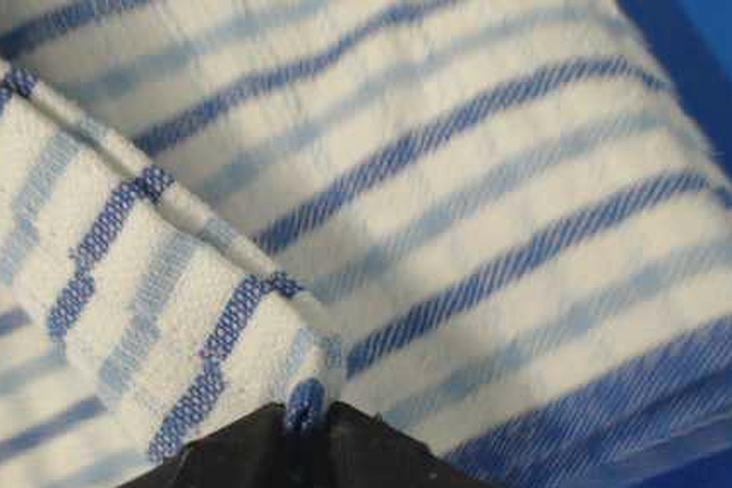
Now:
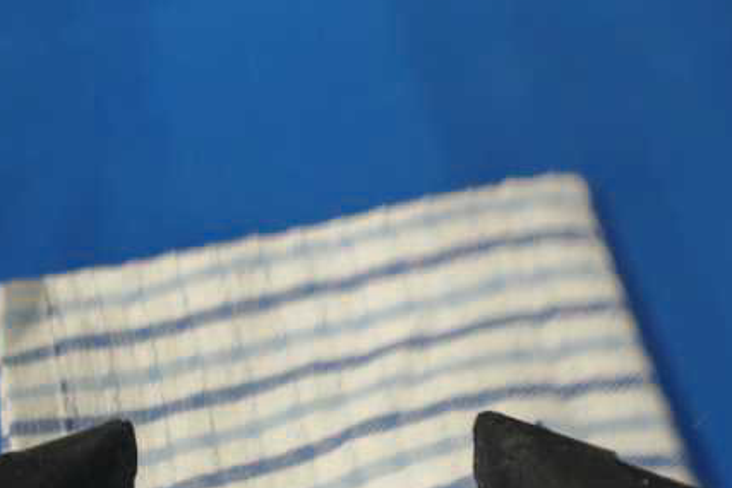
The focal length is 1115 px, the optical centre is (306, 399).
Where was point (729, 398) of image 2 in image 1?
[726, 115]
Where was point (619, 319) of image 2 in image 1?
[553, 39]
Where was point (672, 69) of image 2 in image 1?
out of view
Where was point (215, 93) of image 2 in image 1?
out of view
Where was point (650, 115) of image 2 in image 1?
out of view
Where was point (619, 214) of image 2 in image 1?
out of view
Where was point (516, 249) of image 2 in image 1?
out of view
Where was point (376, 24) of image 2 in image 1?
out of view
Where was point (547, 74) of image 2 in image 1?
out of view
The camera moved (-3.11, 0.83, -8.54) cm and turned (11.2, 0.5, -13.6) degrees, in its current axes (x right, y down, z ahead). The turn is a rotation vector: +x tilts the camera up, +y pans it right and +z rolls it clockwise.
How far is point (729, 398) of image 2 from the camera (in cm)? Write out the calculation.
Same point in image 1: (726, 115)
Lens distortion: small
With the camera's turn undone = (726, 115) rotated by (-11.2, -0.5, 13.6) degrees = (734, 439)
Parallax in y = 439 − 398 = 41 px
Pixels from centre = 439 − 399 = 40 px
Depth = (focal length × move down − pixels from centre × move ahead) / parallax = (1115 × 0.83 − 40 × (-8.54)) / 41 = (925.45 − (-341.6)) / 41 = 1267.05 / 41 = 30.9 cm
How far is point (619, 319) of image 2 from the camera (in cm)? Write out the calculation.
Same point in image 1: (553, 39)
Lens distortion: small
With the camera's turn undone = (553, 39) rotated by (-11.2, -0.5, 13.6) degrees = (583, 330)
Parallax in x = 583 − 619 = -36 px
Pixels from centre = 583 − 306 = 277 px
Depth = (focal length × move right − pixels from centre × move ahead) / parallax = (1115 × (-3.11) − 277 × (-8.54)) / (-36) = (-3467.65 − (-2365.58)) / (-36) = -1102.07 / (-36) = 30.6 cm
